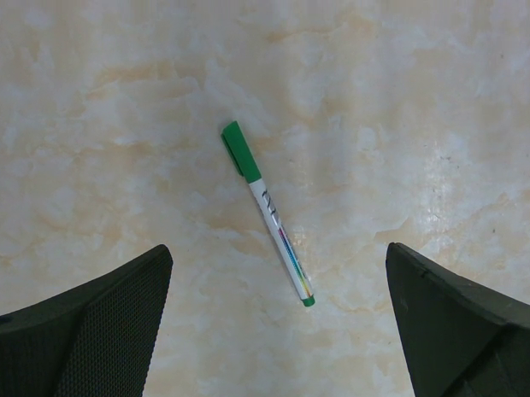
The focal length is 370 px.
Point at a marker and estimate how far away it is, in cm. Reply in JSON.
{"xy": [233, 138], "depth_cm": 25.0}
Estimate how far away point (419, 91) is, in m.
0.254
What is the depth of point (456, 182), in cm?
26.6
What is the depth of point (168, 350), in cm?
28.2
